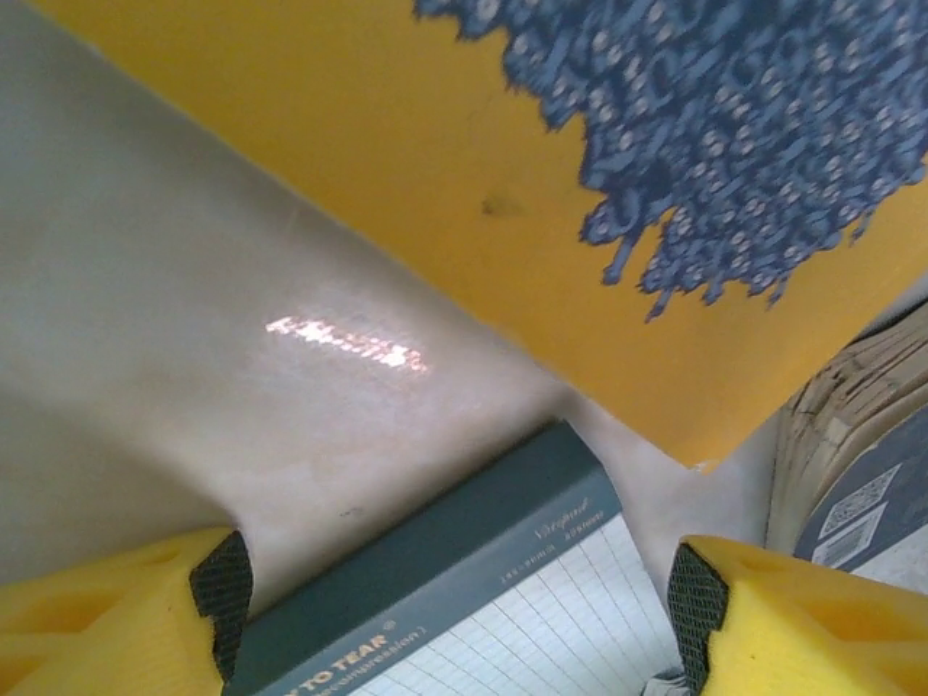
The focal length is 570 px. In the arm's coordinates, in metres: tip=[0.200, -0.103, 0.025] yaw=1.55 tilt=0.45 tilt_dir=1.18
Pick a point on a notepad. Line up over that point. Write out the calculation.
Notepad: at (493, 601)
Where the gripper would land: (435, 515)
Gap right in the image ≈ 0.009 m
Gap up in the image ≈ -0.023 m
Image right, in the arm's axes = (cos(yaw), sin(yaw)) = (cos(1.55), sin(1.55)) = (0.021, 1.000)
Image up, in the arm's axes = (-sin(yaw), cos(yaw)) = (-1.000, 0.021)
Move = gap right * image right + gap up * image up = 0.009 * (0.021, 1.000) + (-0.023) * (-1.000, 0.021) = (0.023, 0.009) m
Target = tip + move = (0.200, -0.103) + (0.023, 0.009) = (0.223, -0.094) m
Distance to move = sqrt(0.023^2 + 0.009^2) = 0.025 m
Lined up before moving (within 0.02 m)? 0.025 >= 0.02, so no
